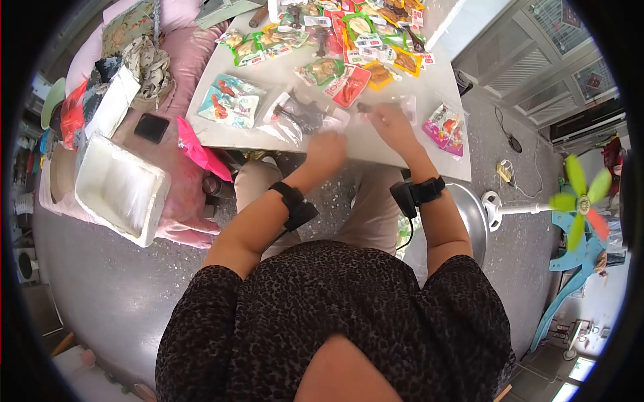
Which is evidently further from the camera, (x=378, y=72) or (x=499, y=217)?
(x=499, y=217)

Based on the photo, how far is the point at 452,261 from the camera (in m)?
0.25

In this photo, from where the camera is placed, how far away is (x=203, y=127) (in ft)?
1.37

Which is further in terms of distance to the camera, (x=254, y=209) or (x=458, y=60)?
(x=458, y=60)

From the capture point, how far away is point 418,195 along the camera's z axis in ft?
1.14

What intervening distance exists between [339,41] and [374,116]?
1.058 ft

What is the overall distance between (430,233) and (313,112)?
0.34 meters

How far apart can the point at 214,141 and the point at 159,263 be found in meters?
0.84

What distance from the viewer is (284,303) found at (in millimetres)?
193

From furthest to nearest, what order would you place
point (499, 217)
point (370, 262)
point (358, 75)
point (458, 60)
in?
point (499, 217) → point (458, 60) → point (358, 75) → point (370, 262)

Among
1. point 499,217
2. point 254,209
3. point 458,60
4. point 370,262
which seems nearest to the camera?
point 370,262

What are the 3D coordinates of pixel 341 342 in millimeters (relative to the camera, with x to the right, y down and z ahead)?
(17, 131, 157)

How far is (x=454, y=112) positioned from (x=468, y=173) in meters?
0.18

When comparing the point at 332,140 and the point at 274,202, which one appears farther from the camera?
the point at 332,140

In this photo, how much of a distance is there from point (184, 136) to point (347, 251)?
1.508ft

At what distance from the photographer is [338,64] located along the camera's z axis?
447 millimetres

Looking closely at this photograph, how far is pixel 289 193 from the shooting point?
1.193 feet

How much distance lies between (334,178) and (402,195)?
561 mm

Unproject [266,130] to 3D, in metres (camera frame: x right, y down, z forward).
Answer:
(-0.123, -0.154, 0.416)

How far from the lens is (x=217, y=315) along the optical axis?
161mm

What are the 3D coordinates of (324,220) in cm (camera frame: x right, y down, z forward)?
(0.6, 8.1, 89.6)

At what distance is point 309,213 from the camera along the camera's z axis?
40.0 cm

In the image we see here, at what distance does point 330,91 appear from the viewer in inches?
17.88
